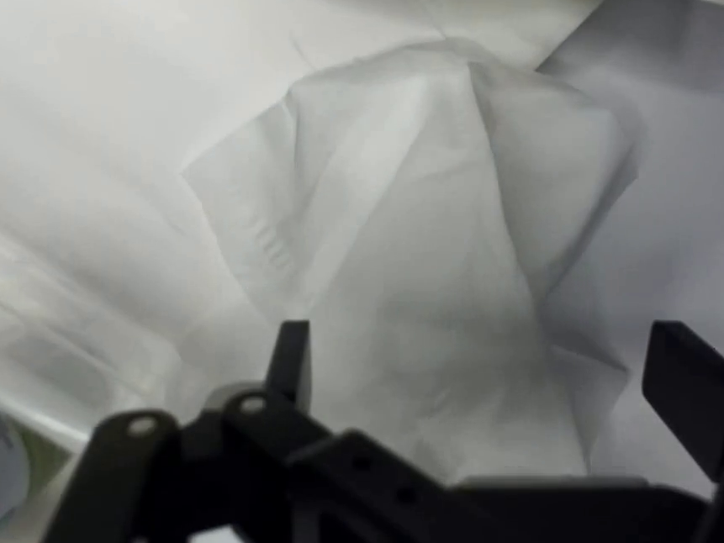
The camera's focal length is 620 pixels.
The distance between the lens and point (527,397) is 8.7 inches.
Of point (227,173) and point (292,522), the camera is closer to point (292,522).
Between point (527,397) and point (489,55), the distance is 4.7 inches.
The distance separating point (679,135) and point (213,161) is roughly 6.7 inches.
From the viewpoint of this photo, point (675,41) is 8.7 inches away.
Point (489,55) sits 8.1 inches from the camera.
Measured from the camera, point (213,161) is 8.4 inches away.
